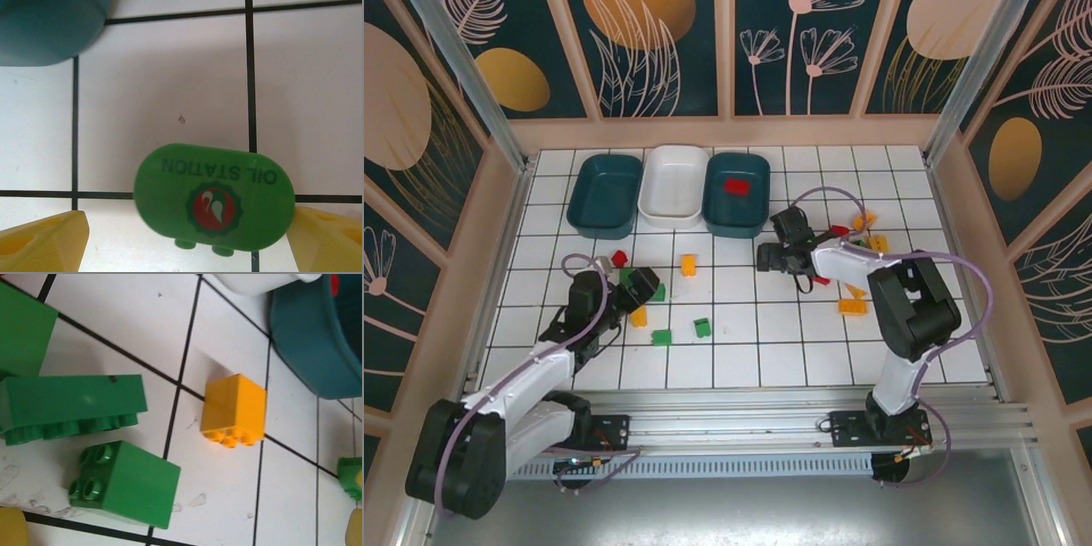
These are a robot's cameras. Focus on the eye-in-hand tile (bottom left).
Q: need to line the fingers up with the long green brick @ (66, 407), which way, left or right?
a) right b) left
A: b
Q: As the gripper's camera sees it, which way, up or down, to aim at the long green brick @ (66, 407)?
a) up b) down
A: a
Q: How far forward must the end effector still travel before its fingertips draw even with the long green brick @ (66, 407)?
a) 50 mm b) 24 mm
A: a
